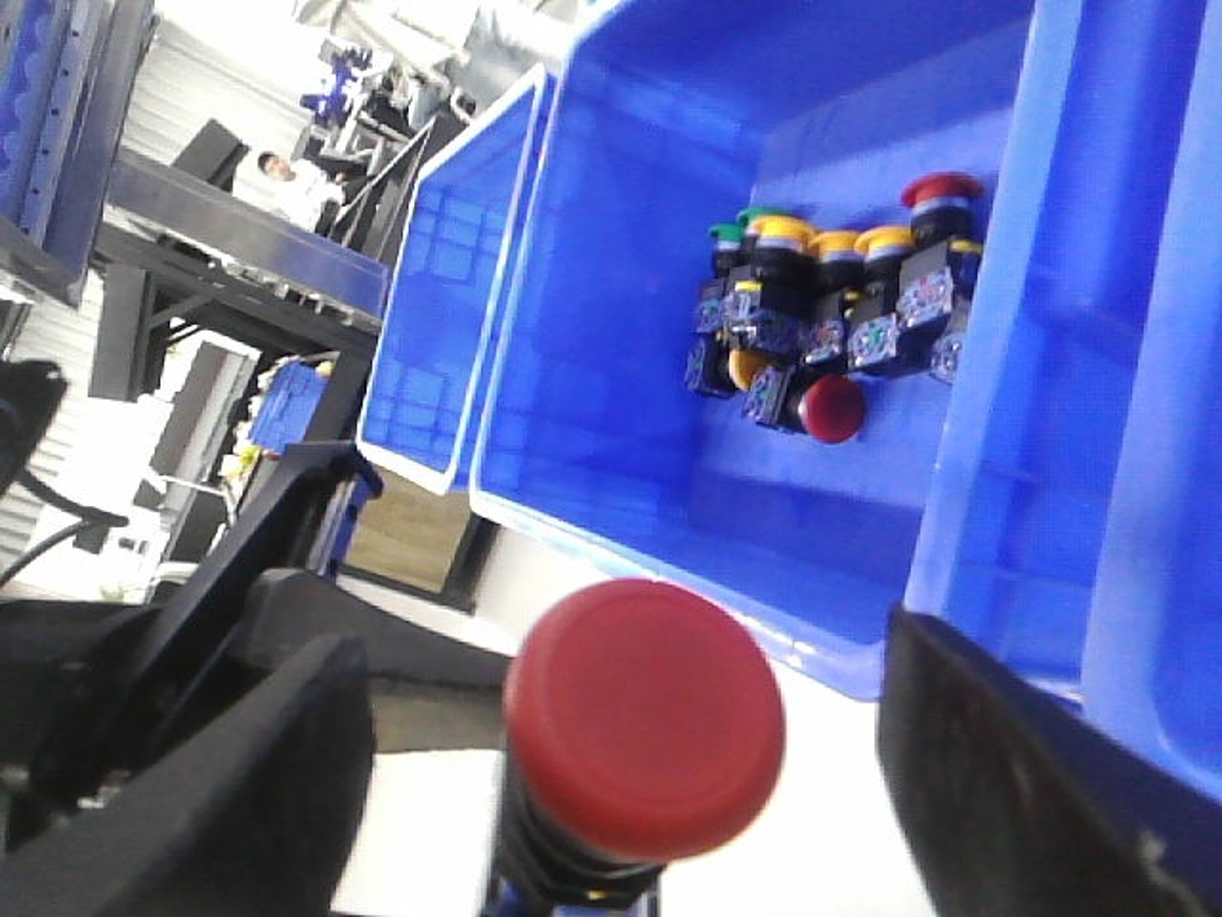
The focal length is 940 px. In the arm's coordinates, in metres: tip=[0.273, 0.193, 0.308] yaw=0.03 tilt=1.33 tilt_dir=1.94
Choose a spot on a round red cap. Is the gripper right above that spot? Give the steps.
Round red cap: at (648, 719)
Spot straight below the gripper: (677, 713)
Offset right in the picture: about -0.003 m
Offset up in the picture: about 0.000 m
Picture right, in the arm's axes = (cos(yaw), sin(yaw)) = (cos(0.03), sin(0.03)) = (1.000, 0.030)
Picture up, in the arm's axes = (-sin(yaw), cos(yaw)) = (-0.030, 1.000)
Move = offset right * picture right + offset up * picture up = -0.003 * (1.000, 0.030) + 0.000 * (-0.030, 1.000) = (-0.003, 0.000) m
New position = tip + move = (0.273, 0.193) + (-0.003, 0.000) = (0.270, 0.193) m
Distance to move = sqrt((-0.003)^2 + 0.000^2) = 0.003 m
Lined up (within 0.02 m)? 0.003 < 0.02, so yes
